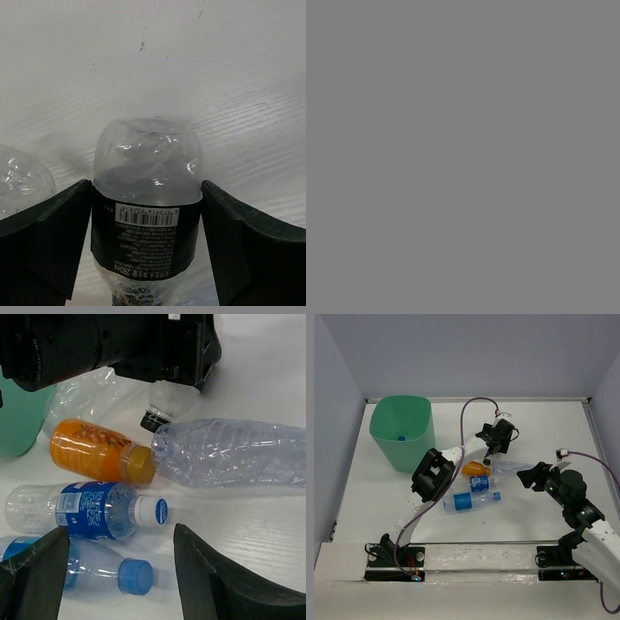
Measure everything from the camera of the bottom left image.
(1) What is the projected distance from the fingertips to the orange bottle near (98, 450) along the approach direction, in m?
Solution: About 0.167m
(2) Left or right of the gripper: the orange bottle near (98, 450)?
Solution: Left
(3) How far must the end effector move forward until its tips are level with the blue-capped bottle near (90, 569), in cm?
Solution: About 6.0cm
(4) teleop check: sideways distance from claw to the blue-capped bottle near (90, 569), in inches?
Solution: 1.4in to the left
